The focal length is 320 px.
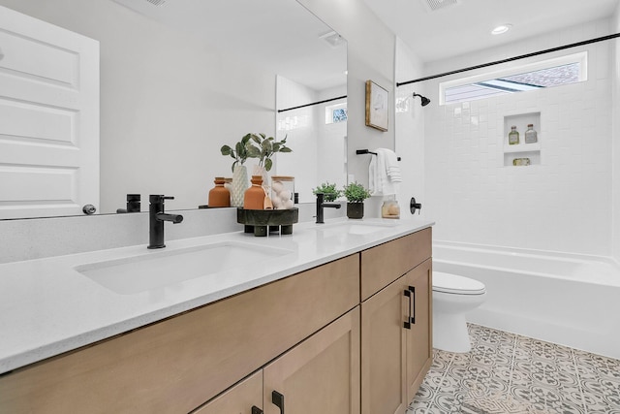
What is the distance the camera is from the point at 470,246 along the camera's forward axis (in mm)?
3361

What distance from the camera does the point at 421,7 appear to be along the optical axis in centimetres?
247

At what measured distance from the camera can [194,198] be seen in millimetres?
1189

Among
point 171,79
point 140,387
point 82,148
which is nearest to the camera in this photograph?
point 140,387

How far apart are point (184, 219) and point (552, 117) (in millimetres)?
3401

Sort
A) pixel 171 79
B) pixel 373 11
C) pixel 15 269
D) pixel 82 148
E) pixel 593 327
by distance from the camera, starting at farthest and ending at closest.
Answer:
pixel 373 11 → pixel 593 327 → pixel 171 79 → pixel 82 148 → pixel 15 269

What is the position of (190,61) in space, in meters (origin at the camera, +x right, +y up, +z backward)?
(-0.44, 0.54, -1.16)

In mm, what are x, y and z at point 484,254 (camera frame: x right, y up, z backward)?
(1756, -477, -3168)

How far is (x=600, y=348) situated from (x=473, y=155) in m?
2.00

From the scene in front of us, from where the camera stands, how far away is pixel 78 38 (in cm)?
88

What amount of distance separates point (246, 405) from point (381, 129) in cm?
228

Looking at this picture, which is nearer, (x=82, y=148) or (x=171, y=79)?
(x=82, y=148)

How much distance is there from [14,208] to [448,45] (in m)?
3.54

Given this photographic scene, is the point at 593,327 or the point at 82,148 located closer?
the point at 82,148

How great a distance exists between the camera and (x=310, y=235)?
4.14ft

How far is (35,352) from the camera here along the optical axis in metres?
0.35

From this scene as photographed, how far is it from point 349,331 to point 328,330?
13 centimetres

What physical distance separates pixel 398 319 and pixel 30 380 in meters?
1.21

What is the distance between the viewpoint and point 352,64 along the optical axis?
7.13 ft

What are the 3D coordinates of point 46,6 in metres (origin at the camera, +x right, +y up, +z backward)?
(-0.68, 0.52, -0.82)

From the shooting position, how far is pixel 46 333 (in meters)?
0.38

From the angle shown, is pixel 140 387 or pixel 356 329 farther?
pixel 356 329

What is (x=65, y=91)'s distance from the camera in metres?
0.84
